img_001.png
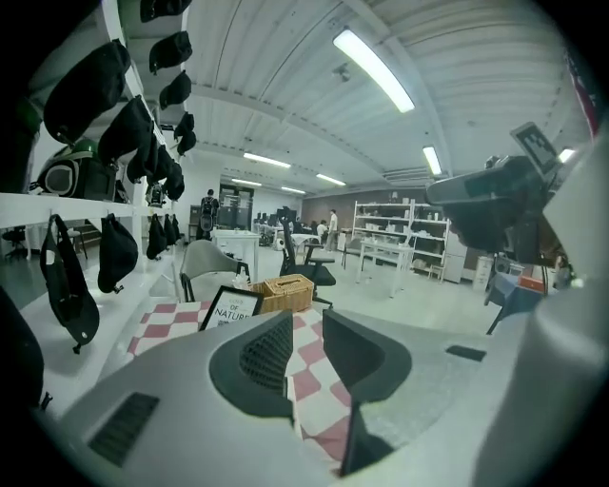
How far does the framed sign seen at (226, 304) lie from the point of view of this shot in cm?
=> 37
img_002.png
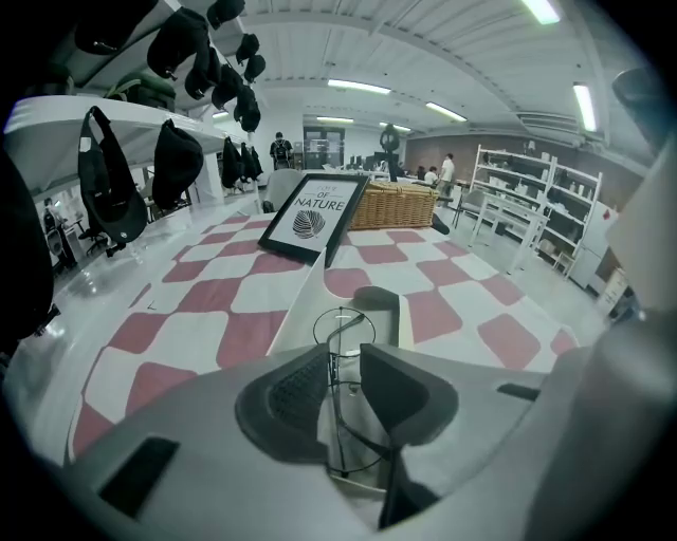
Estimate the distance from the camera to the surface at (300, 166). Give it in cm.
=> 385
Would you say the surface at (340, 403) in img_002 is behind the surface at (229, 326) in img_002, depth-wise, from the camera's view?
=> No
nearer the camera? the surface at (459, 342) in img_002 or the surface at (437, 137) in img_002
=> surface at (459, 342) in img_002
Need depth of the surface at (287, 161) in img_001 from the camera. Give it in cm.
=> 396
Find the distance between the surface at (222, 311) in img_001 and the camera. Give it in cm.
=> 36
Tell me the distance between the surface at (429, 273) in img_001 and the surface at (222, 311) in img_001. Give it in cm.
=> 429
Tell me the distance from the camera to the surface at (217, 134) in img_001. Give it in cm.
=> 245
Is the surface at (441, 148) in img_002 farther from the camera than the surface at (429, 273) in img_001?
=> Yes
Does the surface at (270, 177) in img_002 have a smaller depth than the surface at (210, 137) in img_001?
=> Yes
